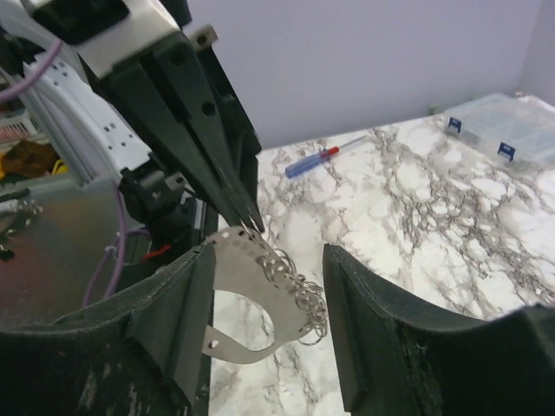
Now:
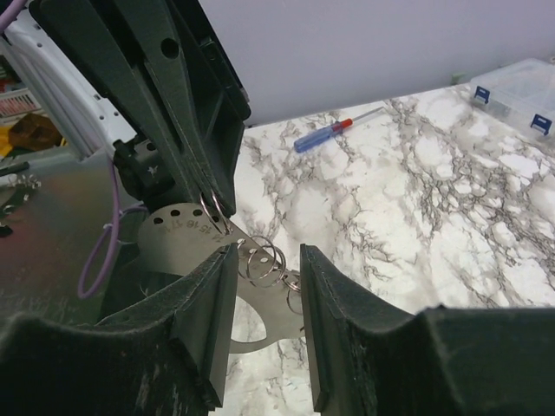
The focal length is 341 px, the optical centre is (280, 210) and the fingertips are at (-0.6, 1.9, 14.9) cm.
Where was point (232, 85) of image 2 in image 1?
[248, 129]
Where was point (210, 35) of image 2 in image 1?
[230, 93]
